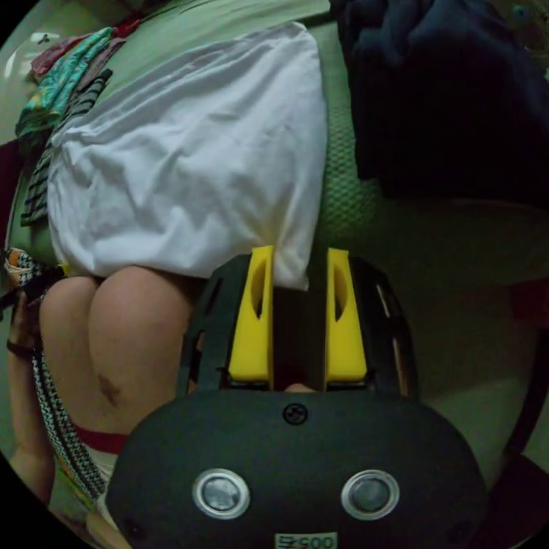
Distance from camera: which is greater, the point at x=385, y=123 or the point at x=320, y=99?
point at x=320, y=99
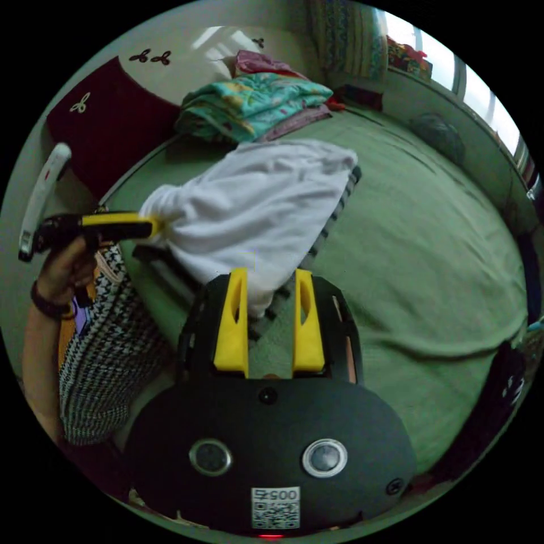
Distance from camera: which is greater, the point at x=408, y=282 or the point at x=352, y=195?
point at x=352, y=195
